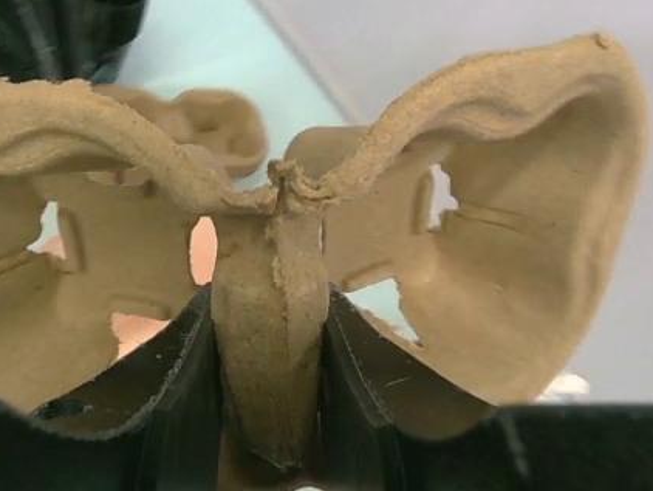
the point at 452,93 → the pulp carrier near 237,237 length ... 1.8 in
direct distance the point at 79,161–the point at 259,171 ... 23.4 in
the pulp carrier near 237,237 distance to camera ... 4.3 in
